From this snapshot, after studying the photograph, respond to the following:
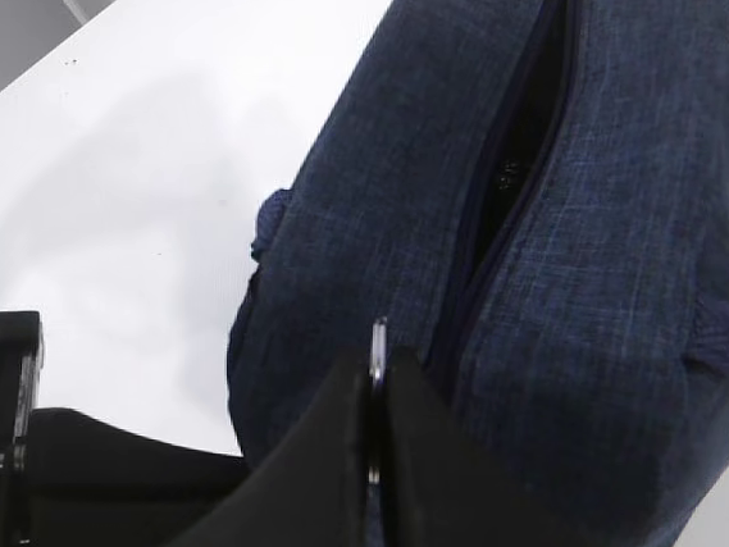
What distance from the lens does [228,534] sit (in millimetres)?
65

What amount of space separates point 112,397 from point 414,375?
36.7 cm

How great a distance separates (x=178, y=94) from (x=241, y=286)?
9.39 inches

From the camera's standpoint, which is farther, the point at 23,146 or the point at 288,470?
the point at 23,146

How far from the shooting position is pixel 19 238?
0.530 m

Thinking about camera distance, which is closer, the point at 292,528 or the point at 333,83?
the point at 292,528

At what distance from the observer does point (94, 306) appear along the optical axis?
467mm

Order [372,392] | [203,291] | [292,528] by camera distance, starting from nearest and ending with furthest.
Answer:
[292,528]
[372,392]
[203,291]

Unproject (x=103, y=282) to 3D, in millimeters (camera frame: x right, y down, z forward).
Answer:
(-195, 7, 477)

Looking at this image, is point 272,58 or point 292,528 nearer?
point 292,528

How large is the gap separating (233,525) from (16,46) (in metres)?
1.566

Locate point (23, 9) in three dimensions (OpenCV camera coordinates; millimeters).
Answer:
(-729, -566, 1361)

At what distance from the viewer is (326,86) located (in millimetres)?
530

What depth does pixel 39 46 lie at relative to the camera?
140.3 cm

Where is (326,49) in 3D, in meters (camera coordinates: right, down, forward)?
(-0.034, -0.200, 0.558)

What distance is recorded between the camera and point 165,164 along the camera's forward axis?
53.2 cm

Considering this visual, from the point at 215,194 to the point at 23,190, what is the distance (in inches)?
7.68

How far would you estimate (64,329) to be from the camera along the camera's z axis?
463mm

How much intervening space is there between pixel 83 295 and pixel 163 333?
3.35 inches

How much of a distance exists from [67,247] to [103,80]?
206 millimetres

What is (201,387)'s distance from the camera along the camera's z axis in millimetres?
405

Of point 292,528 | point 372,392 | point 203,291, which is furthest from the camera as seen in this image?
point 203,291

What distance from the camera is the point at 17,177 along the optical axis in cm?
57.6
